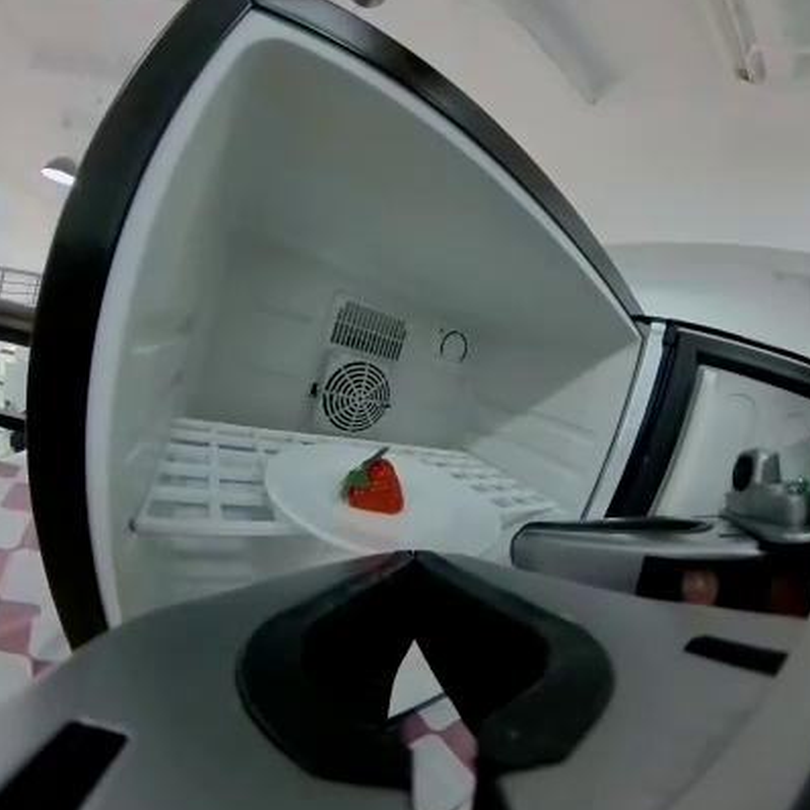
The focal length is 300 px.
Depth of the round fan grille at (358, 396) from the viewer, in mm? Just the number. 327
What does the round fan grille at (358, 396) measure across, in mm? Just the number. 76
